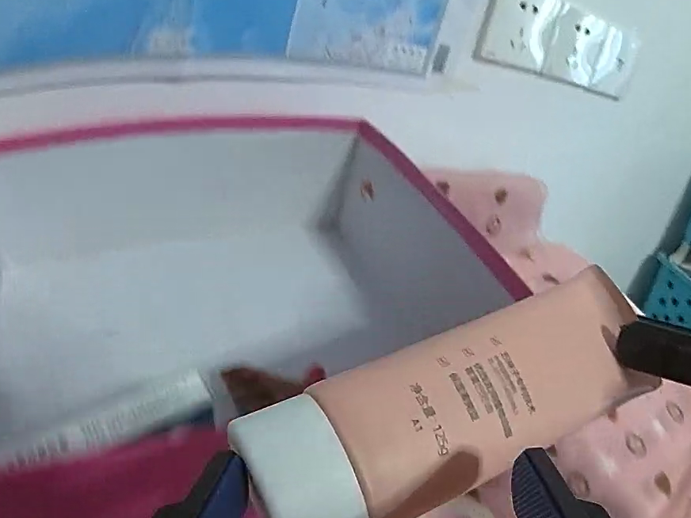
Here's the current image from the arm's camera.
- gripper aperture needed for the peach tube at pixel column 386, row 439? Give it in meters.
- 0.048 m.
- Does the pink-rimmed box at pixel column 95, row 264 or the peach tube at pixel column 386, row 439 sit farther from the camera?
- The pink-rimmed box.
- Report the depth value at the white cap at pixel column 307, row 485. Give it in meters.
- 0.111 m.
